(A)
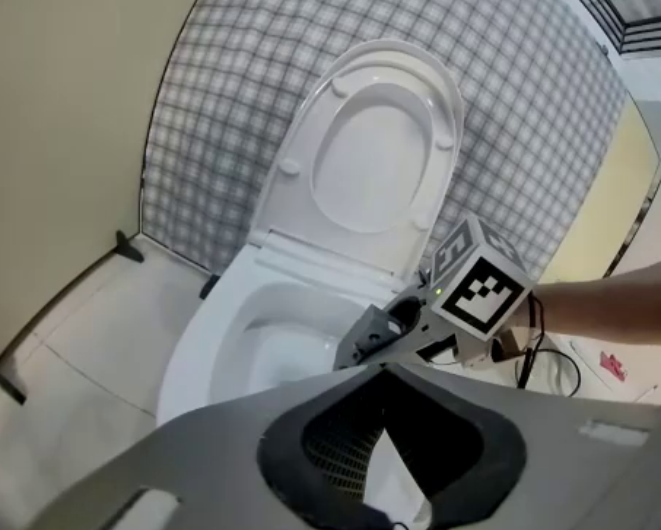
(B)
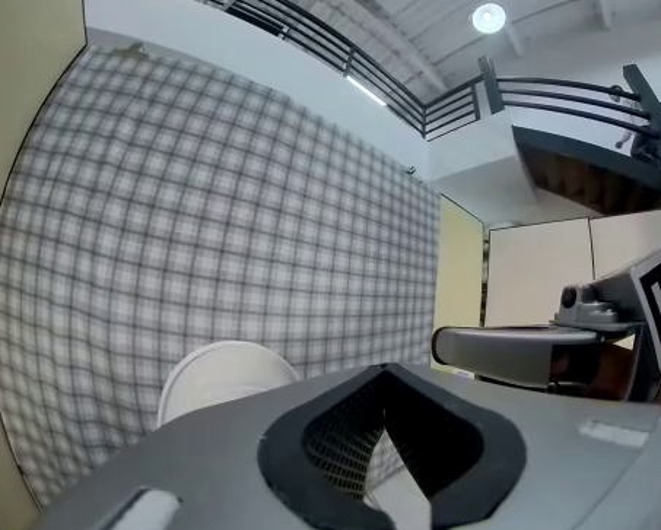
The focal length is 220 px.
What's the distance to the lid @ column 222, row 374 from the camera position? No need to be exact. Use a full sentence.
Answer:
From where the picture was taken, the lid @ column 222, row 374 is about 17 in away.
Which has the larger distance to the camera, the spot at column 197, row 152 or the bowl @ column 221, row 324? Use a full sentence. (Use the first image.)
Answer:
Out of the spot at column 197, row 152 and the bowl @ column 221, row 324, the one further from the camera is the spot at column 197, row 152.
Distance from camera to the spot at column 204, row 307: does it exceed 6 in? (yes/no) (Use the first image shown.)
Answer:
Yes
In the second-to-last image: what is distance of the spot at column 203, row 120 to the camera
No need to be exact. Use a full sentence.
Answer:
The camera sees the spot at column 203, row 120 at a depth of 26 in.
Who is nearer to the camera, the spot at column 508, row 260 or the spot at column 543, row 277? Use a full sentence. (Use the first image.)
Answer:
Depth-wise, of the spot at column 508, row 260 and the spot at column 543, row 277, the nearer is the spot at column 508, row 260.
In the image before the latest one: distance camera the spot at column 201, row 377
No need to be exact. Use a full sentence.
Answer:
In camera coordinates, the spot at column 201, row 377 has a depth of 9 in.
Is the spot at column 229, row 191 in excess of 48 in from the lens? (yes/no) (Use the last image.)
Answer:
No
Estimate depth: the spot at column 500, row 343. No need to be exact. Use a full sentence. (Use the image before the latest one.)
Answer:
The spot at column 500, row 343 appears at a camera distance of 7 in.
